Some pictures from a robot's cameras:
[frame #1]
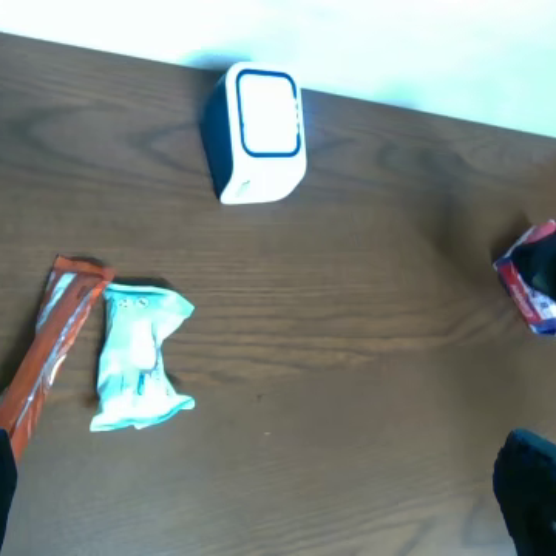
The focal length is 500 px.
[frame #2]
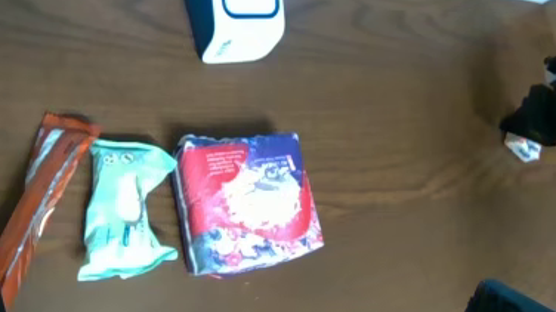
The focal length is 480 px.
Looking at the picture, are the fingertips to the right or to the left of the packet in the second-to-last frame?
right
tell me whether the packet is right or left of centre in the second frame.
left
